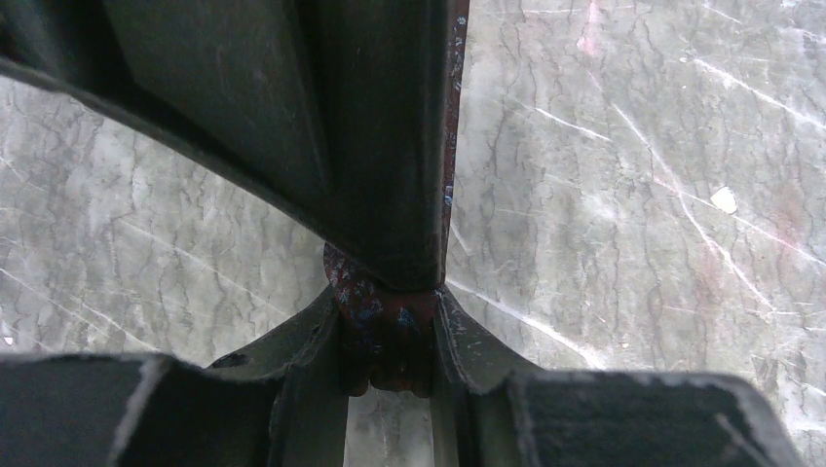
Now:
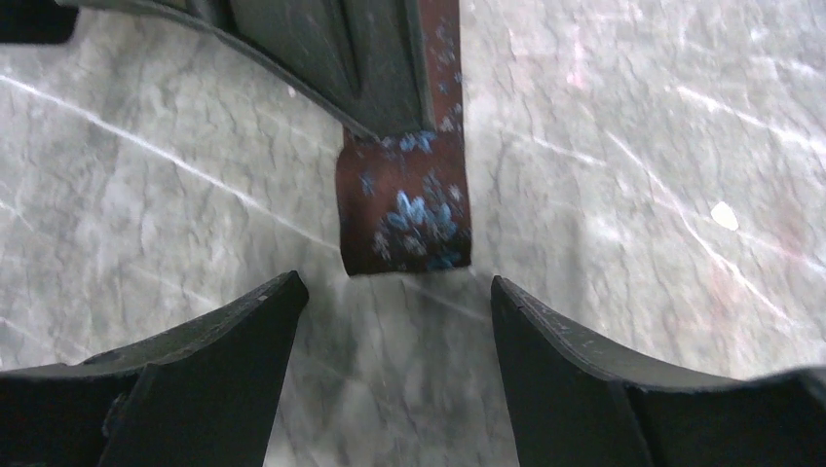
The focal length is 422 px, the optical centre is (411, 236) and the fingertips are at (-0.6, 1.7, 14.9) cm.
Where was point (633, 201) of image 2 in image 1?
[632, 180]
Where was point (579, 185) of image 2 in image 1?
[578, 160]
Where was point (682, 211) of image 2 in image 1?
[681, 193]
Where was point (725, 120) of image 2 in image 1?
[739, 97]
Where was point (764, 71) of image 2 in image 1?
[790, 44]
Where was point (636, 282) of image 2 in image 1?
[626, 263]
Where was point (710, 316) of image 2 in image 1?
[695, 300]
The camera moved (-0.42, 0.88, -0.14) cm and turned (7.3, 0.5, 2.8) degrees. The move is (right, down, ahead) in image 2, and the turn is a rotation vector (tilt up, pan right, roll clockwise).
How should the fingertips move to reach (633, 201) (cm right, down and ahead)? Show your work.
Same point in image 1: (632, 180)
Lens distortion: small
Without the rotation = (632, 180) rotated by (-7.3, -0.5, -2.8) degrees = (623, 224)
Disparity in y = 224 − 201 = 23 px
Pixels from centre = 224 − 236 = -12 px
Depth = (focal length × move down − pixels from centre × move ahead) ÷ disparity = (422 × 0.88 − (-12) × (-0.14)) ÷ 23 = (371.36 − 1.68) ÷ 23 = 369.68 ÷ 23 = 16.1 cm
Right of the camera = (x − centre x) × depth ÷ focal length = (633 − 411) × 16.1 ÷ 422 = 8.5 cm
Down from the camera = (y − centre y) × depth ÷ focal length = (201 − 236) × 16.1 ÷ 422 = -1.3 cm
Offset = (right, down, depth) − fingertips = (8.5, -1.3, 16.1) − (-0.6, 1.7, 14.9) = (9.1, -3.0, 1.2) cm
Between the fingers? no
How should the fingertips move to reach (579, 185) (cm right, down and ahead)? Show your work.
Same point in image 1: (578, 160)
Lens distortion: small
Without the rotation = (578, 160) rotated by (-7.3, -0.5, -2.8) degrees = (569, 207)
Disparity in y = 207 − 185 = 22 px
Pixels from centre = 207 − 236 = -29 px
Depth = (focal length × move down − pixels from centre × move ahead) ÷ disparity = (422 × 0.88 − (-29) × (-0.14)) ÷ 22 = (371.36 − 4.06) ÷ 22 = 367.3 ÷ 22 = 16.7 cm
Right of the camera = (x − centre x) × depth ÷ focal length = (579 − 411) × 16.7 ÷ 422 = 6.6 cm
Down from the camera = (y − centre y) × depth ÷ focal length = (185 − 236) × 16.7 ÷ 422 = -2.0 cm
Offset = (right, down, depth) − fingertips = (6.6, -2.0, 16.7) − (-0.6, 1.7, 14.9) = (7.2, -3.7, 1.8) cm
Between the fingers? no
